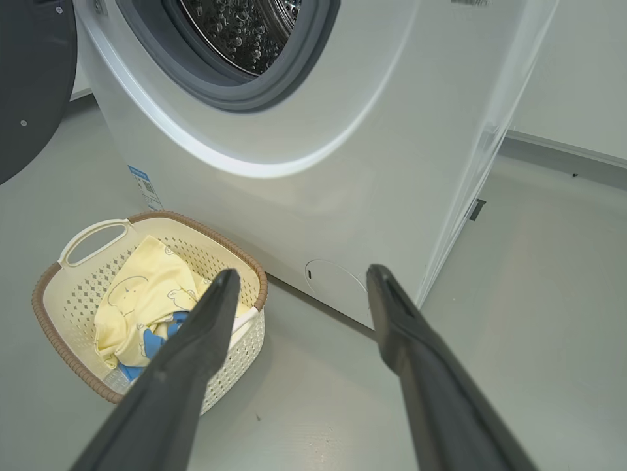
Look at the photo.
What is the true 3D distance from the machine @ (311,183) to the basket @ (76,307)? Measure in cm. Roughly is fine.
40
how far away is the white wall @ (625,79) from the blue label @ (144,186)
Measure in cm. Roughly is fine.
99
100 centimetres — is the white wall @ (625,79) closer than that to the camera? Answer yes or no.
Yes
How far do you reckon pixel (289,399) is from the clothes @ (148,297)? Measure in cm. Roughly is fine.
26
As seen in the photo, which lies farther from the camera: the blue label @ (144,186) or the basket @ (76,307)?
blue label
